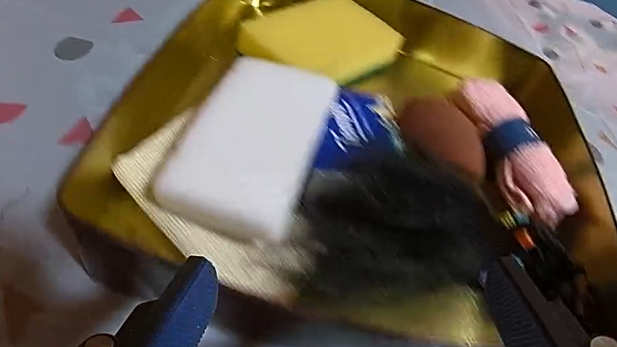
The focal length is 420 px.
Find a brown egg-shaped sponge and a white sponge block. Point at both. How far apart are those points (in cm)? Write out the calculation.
Brown egg-shaped sponge: at (432, 124), depth ≈ 23.0 cm
White sponge block: at (237, 166), depth ≈ 17.0 cm
Offset in the image plane ≈ 9.6 cm
Depth offset = 23.0 − 17.0 = 6.0 cm
Distance = √(offset in the image plane² + depth offset²) = √(9.6² + 6.0²) = 11.3 cm
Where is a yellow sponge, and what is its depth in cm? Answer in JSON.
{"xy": [327, 36], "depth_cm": 28.0}
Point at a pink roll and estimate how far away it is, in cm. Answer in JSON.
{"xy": [529, 176], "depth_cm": 24.8}
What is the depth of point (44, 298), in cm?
13.8
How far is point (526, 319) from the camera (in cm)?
8.6
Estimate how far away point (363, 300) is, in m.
0.180
